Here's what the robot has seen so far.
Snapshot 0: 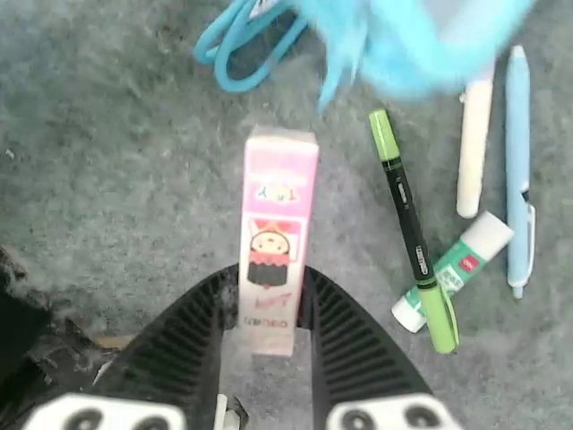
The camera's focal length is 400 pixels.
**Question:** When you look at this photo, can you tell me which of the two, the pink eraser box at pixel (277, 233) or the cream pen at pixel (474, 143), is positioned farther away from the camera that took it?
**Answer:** the cream pen

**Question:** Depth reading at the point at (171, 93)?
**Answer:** 205 mm

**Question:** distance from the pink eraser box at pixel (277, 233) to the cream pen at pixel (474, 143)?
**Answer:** 149 mm

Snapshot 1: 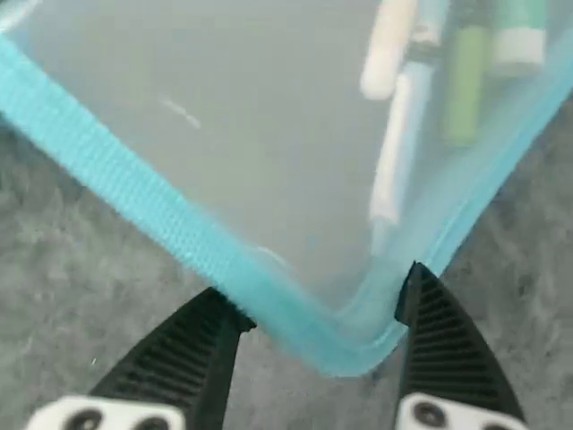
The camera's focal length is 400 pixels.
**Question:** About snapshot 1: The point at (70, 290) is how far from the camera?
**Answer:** 163 mm

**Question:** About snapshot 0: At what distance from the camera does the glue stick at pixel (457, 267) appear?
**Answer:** 229 mm

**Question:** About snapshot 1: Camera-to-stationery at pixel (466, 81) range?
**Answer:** 156 mm

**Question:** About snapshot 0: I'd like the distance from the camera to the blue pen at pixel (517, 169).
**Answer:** 219 mm

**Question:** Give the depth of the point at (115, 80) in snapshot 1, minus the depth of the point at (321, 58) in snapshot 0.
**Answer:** -49 mm

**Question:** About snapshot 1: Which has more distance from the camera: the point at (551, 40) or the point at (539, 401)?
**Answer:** the point at (539, 401)

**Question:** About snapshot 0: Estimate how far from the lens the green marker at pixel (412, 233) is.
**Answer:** 219 mm

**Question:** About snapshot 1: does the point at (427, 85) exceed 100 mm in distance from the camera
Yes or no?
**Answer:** yes

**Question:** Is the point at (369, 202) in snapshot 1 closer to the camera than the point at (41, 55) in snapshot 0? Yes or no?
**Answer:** yes

